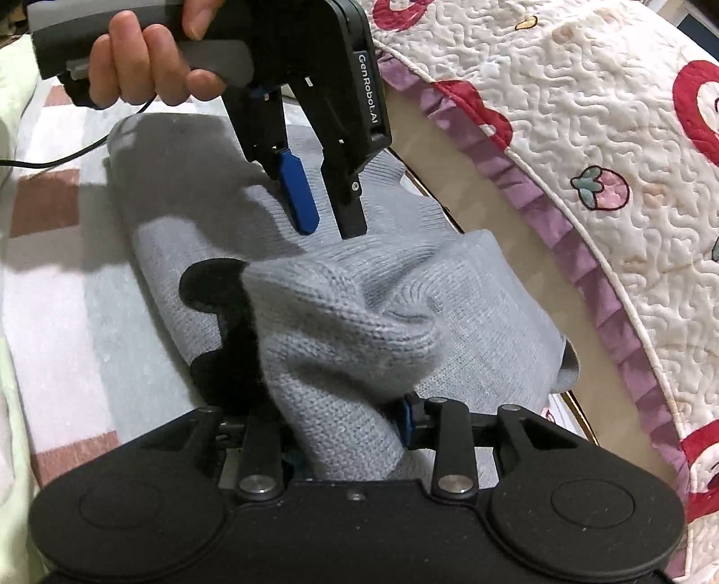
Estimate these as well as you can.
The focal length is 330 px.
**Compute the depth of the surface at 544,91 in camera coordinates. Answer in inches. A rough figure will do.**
13 inches.

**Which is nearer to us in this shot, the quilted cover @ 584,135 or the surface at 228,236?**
The surface at 228,236.

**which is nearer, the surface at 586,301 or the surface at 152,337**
The surface at 152,337.

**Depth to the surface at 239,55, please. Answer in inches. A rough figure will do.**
5 inches.

